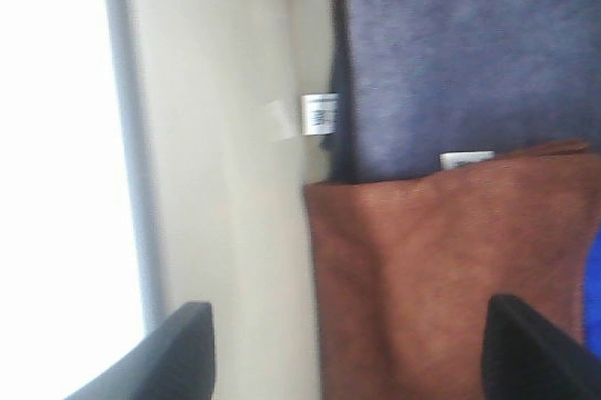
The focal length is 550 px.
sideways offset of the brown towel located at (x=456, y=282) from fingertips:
6.8 cm right
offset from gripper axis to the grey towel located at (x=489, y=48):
9.3 cm right; 3.5 cm up
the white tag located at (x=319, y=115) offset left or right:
1.1 cm left
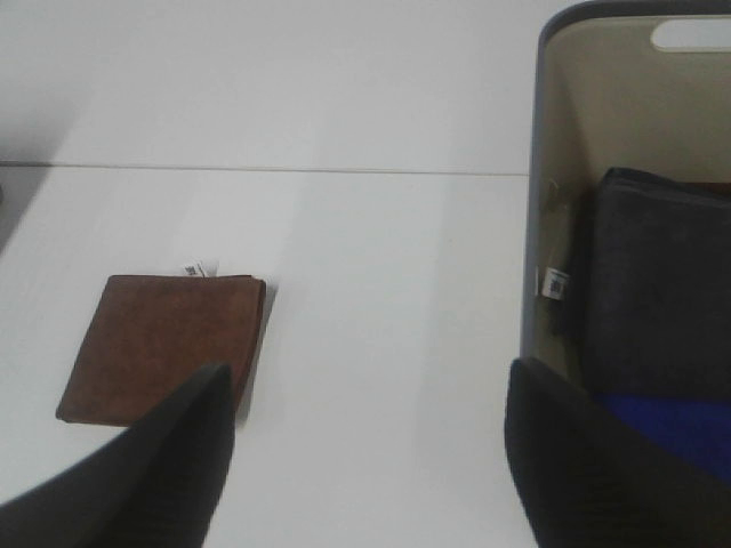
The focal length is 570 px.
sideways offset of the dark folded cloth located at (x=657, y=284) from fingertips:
23.8 cm right
